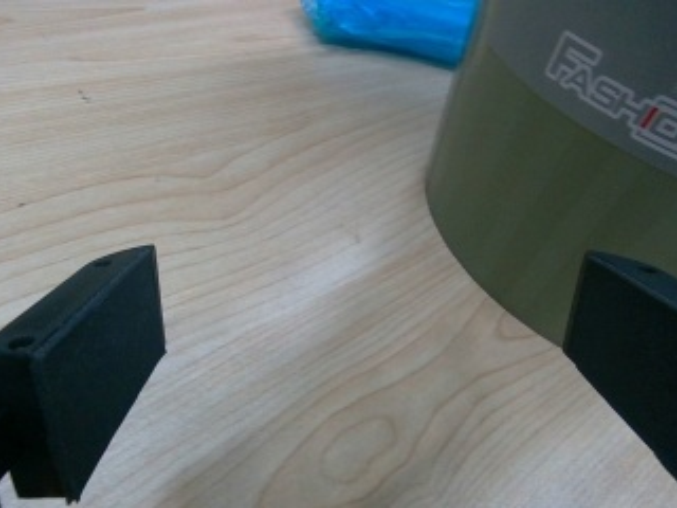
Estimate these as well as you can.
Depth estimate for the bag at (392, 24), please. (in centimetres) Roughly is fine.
29

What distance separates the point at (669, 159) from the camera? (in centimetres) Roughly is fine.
11

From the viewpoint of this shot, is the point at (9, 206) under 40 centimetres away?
Yes.

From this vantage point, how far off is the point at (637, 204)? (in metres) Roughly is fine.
0.12

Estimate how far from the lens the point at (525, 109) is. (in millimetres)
131

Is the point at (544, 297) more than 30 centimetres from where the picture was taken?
No.

